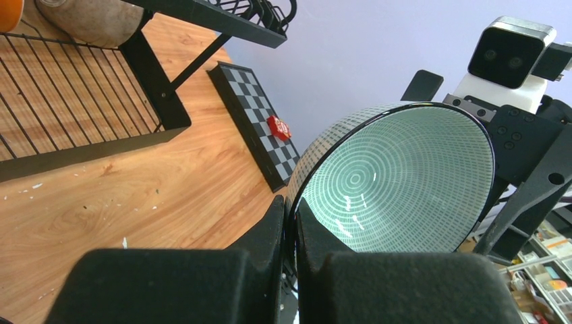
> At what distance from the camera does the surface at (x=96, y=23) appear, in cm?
It's roughly 33.7 centimeters from the lens.
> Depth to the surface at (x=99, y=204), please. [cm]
32.0 centimeters or so.
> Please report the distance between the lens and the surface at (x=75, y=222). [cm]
The depth is 29.2 centimeters.
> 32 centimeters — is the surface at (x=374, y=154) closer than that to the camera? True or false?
true
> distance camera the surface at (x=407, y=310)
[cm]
3.1 centimeters or so.
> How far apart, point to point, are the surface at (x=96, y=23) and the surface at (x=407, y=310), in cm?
My estimate is 42.9 centimeters.
